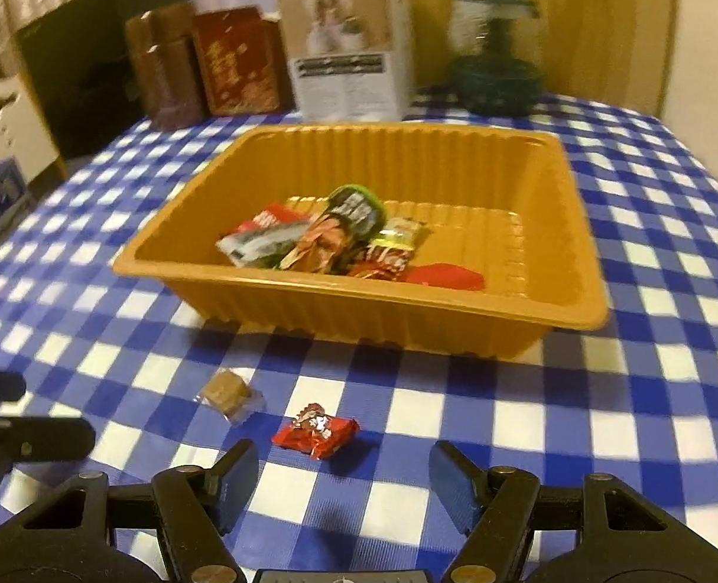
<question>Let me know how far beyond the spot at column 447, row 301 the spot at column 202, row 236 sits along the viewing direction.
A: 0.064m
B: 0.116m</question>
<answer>B</answer>
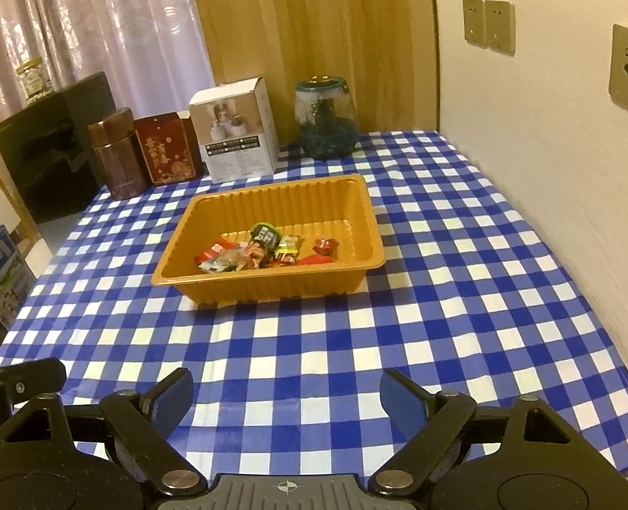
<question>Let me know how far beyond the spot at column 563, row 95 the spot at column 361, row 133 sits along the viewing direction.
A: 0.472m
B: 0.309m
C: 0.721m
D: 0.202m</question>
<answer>A</answer>
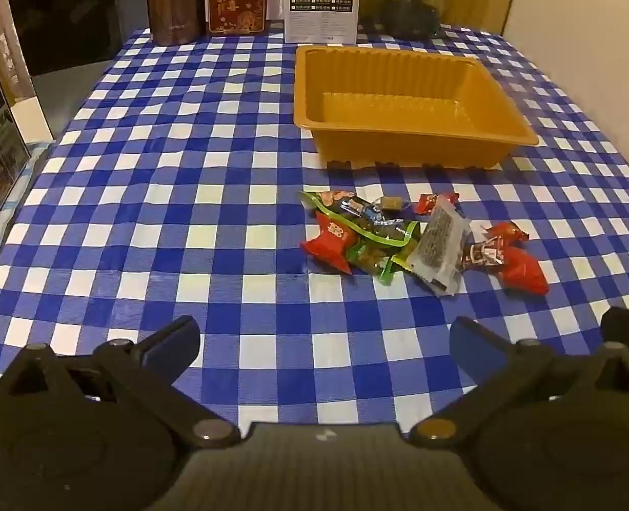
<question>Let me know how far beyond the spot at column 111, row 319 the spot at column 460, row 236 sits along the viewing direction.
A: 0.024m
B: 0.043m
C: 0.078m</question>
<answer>B</answer>
